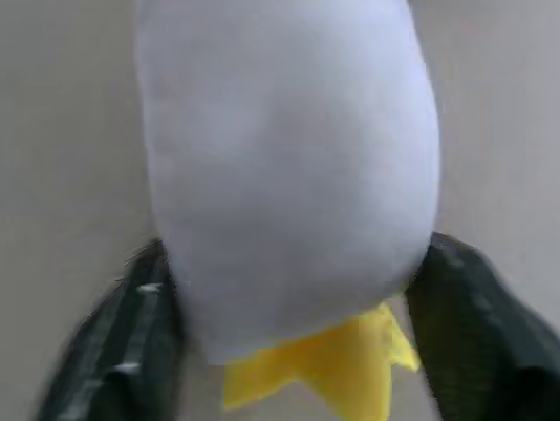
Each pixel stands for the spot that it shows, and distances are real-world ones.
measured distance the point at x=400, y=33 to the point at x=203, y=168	4 centimeters.
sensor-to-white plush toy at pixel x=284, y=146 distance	7 centimeters.
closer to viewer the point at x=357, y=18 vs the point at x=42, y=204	The point at x=357, y=18.
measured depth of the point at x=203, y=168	7 centimeters.
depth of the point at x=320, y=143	7 centimeters.
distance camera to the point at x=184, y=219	7 centimeters.
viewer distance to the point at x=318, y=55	7 centimeters.
